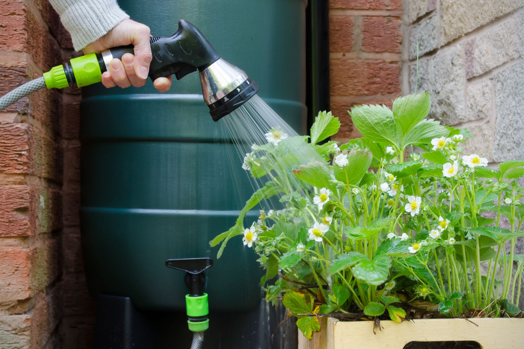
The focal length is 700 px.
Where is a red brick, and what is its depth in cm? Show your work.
Position in the image: (363, 77)
Edges: (329, 76), (399, 78)
Apparent size = sqrt((399 - 329)^2 + (78 - 76)^2) = 70 px
Real size ≈ 13.1 cm
Distance = focal length * real size / apparent size = 700 * 13.1 / 70 = 131.0 cm
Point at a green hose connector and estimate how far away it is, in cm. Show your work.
Position in the image: (197, 312)
Edges: (196, 296), (199, 332)
Apparent size = sqrt((199 - 196)^2 + (332 - 296)^2) = 36 px
Real size ≈ 5.0 cm
Distance = focal length * real size / apparent size = 700 * 5.0 / 36 = 97.2 cm
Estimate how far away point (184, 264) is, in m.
0.996
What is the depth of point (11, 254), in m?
0.933
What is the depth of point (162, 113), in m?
1.006
